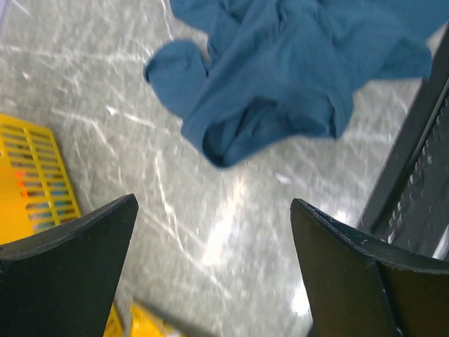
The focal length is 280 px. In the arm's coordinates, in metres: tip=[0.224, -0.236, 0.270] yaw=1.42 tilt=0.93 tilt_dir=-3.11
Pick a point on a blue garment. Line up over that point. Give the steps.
Blue garment: at (289, 62)
Spot straight below the gripper: (262, 187)
Error right in the picture ≈ 0.039 m
Error up in the picture ≈ 0.129 m
Picture right, in the arm's axes = (cos(yaw), sin(yaw)) = (cos(1.42), sin(1.42)) = (0.150, 0.989)
Picture up, in the arm's axes = (-sin(yaw), cos(yaw)) = (-0.989, 0.150)
Move = error right × picture right + error up × picture up = 0.039 × (0.150, 0.989) + 0.129 × (-0.989, 0.150) = (-0.122, 0.058) m
Goal = tip + move = (0.224, -0.236) + (-0.122, 0.058) = (0.102, -0.178) m
Distance to move = √((-0.122)² + 0.058²) = 0.135 m
Lined up already (within 0.02 m)? 0.135 ≥ 0.02, so no
